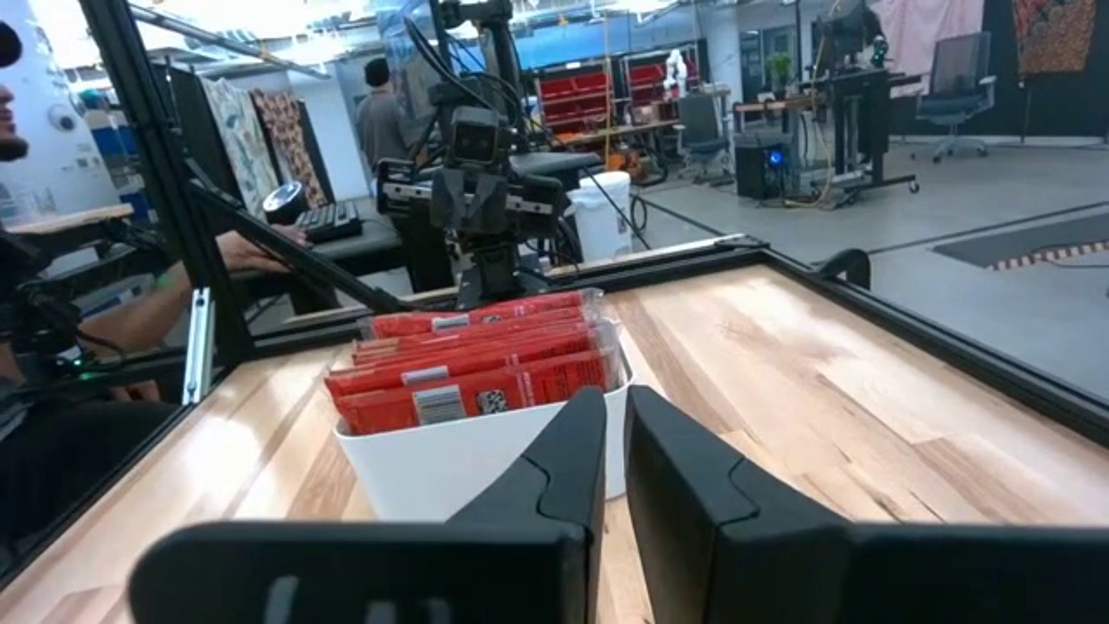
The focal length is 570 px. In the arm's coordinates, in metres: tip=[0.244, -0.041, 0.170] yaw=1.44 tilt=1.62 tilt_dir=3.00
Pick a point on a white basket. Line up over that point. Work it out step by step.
White basket: pixel (425, 467)
Spot straight below the gripper: below the image
Gap right in the image ≈ -0.125 m
Gap up in the image ≈ 0.221 m
Image right, in the arm's axes = (cos(yaw), sin(yaw)) = (cos(1.44), sin(1.44)) = (0.130, 0.991)
Image up, in the arm's axes = (-sin(yaw), cos(yaw)) = (-0.991, 0.130)
Move = gap right × image right + gap up × image up = -0.125 × (0.130, 0.991) + 0.221 × (-0.991, 0.130) = (-0.235, -0.095) m
Goal = tip + move = (0.244, -0.041) + (-0.235, -0.095) = (0.009, -0.136) m
Length of the move = √((-0.235)² + (-0.095)²) = 0.253 m
Lined up before the move (within 0.02 m)? 0.253 ≥ 0.02, so no
